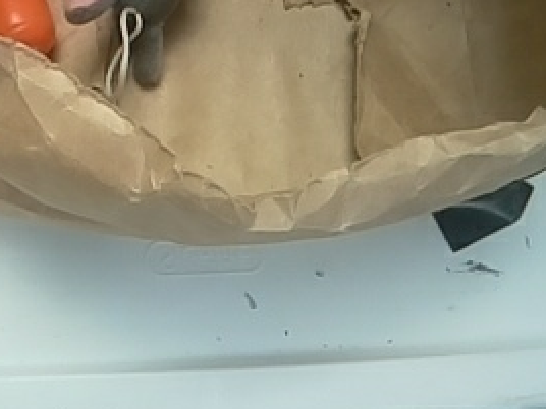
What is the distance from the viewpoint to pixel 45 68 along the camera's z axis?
15.8 cm

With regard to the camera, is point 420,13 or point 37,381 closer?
point 37,381

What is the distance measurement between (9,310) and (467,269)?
198 millimetres

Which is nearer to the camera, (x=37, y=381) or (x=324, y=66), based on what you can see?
(x=37, y=381)

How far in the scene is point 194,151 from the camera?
0.960ft

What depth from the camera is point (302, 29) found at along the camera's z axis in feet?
1.026

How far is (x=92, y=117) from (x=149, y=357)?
146mm

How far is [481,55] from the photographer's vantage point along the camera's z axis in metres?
0.322

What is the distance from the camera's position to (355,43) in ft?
1.038

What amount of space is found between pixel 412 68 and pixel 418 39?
0.014 metres

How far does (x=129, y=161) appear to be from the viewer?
16.0 cm

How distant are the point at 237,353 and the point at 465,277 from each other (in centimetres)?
10.5

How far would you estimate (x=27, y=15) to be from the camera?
0.850 ft

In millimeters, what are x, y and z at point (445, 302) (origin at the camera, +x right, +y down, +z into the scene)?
(74, 42, 309)

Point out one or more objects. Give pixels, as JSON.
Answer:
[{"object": "paper bag", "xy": [298, 188]}]

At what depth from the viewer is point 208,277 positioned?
0.287 meters

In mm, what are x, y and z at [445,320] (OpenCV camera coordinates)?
(74, 50, 308)
